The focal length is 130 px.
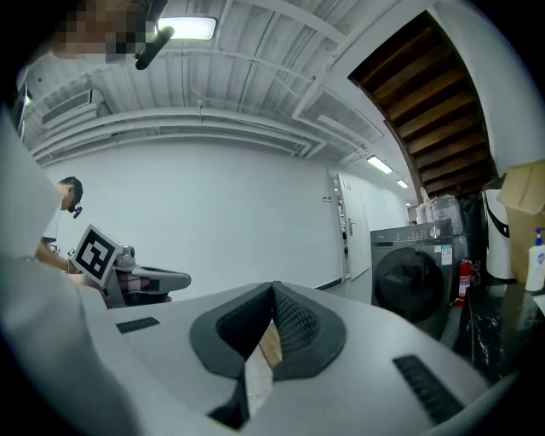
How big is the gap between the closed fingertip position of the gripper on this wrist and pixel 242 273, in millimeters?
1433

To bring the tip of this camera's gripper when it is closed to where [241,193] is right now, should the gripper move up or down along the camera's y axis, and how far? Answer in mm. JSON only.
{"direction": "up", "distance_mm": 366}

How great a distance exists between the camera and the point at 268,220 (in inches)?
63.81

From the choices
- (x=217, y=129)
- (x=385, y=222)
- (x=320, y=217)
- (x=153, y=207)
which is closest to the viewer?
(x=153, y=207)

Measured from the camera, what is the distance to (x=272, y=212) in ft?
5.458

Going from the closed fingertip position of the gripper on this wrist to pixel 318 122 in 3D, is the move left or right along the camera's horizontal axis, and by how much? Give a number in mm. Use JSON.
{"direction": "right", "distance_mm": 610}

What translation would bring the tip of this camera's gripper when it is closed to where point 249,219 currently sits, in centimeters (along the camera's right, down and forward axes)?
(-28.3, -5.2, 141.7)

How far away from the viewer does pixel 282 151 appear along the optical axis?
1.926 meters

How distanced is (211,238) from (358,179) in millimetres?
3244

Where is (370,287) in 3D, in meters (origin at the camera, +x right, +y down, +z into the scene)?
(1.461, 1.023, 1.524)

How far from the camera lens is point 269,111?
1450mm

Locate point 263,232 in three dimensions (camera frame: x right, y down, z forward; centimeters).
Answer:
(-12.0, 15.8, 156.8)

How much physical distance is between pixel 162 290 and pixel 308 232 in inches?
71.77

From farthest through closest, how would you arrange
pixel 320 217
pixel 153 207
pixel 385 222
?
1. pixel 385 222
2. pixel 320 217
3. pixel 153 207

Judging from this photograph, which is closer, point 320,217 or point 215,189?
point 215,189

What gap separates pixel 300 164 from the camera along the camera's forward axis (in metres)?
2.010

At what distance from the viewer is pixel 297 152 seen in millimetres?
1935

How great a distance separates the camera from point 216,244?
1.330 metres

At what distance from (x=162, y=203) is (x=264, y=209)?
1211 millimetres

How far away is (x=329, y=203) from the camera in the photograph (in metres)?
2.109

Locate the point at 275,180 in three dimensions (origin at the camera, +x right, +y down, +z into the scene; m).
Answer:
(0.030, -0.538, 1.766)

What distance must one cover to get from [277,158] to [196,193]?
1.245 meters

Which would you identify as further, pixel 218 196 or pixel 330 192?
pixel 330 192

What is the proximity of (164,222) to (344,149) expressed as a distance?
293.6 cm

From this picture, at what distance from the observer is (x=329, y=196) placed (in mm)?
2139

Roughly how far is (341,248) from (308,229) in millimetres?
767

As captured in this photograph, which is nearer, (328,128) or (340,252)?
(328,128)
